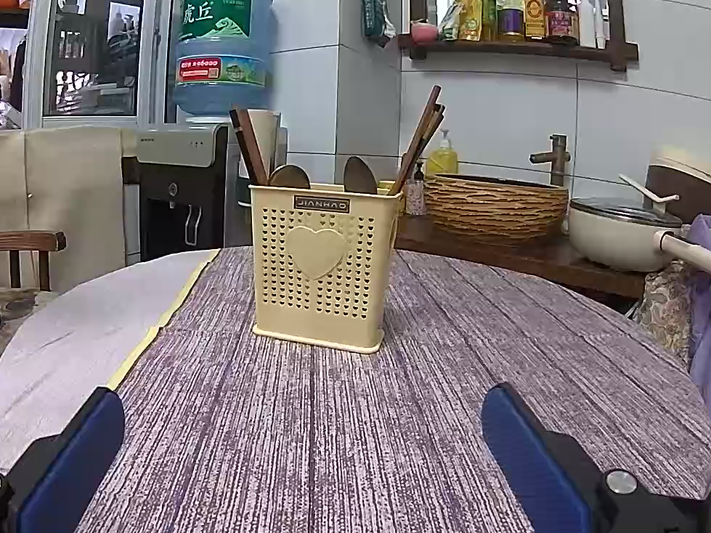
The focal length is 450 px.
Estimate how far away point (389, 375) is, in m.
0.388
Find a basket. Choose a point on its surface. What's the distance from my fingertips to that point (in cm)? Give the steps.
Where the fingertips would meet: at (304, 384), depth ~ 12.9 cm
Basket: at (324, 241), depth ~ 41.4 cm
Ahead = object depth - fingertip depth = 41.4 - 12.9 = 28.5 cm
Right of the fingertips ~ 2.1 cm
Down from the fingertips ~ -5.5 cm
Total distance = sqrt(ahead**2 + right**2 + down**2) = sqrt(28.5**2 + 2.1**2 + (-5.5)**2) = 29.1 cm
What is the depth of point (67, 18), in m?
0.992
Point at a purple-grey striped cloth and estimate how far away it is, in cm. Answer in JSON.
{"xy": [303, 526], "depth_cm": 21.3}
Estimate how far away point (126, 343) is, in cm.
41.8
